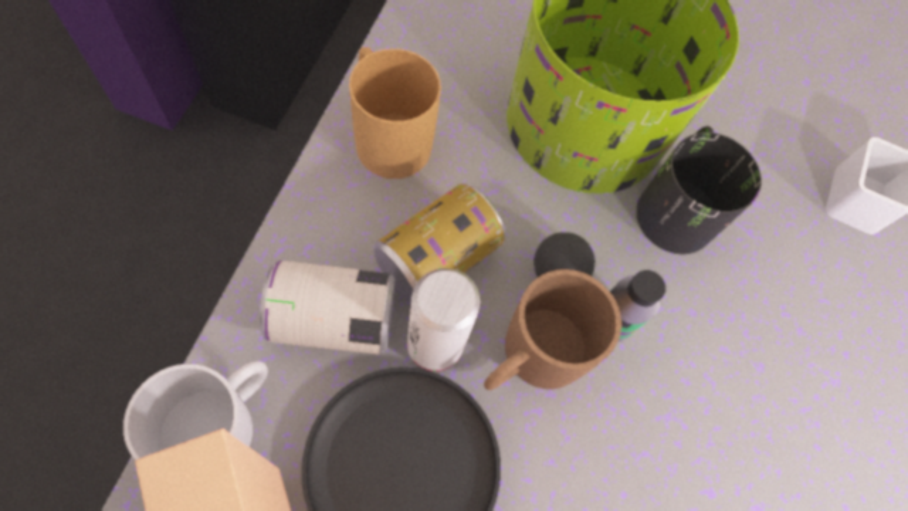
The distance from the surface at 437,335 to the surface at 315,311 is 117 mm.
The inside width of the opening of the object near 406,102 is 83 mm.
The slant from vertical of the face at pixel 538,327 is 90 deg.
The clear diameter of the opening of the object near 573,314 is 79 mm.
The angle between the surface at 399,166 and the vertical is 2 deg.
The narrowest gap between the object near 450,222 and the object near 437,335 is 5 mm.
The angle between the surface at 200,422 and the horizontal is 0 deg.
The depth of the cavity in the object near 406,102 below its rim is 102 mm.
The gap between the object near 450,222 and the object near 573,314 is 57 mm.
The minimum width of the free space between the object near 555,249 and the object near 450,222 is 33 mm.
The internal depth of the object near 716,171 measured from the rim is 89 mm.
